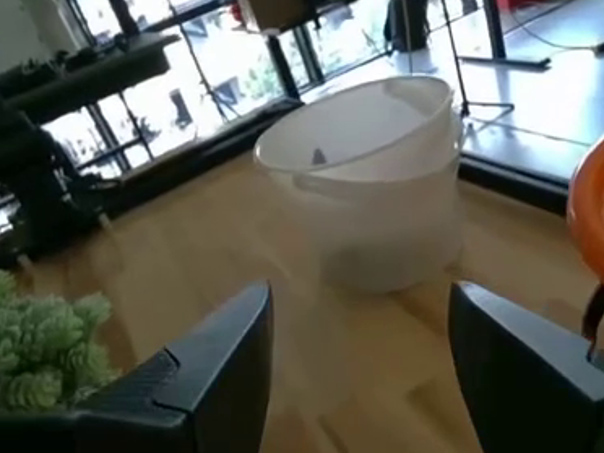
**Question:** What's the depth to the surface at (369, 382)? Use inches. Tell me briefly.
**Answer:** Roughly 12 inches from the viewpoint.

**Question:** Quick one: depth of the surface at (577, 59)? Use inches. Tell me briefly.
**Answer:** About 115 inches.

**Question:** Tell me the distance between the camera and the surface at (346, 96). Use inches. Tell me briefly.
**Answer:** Estimated at 17 inches.

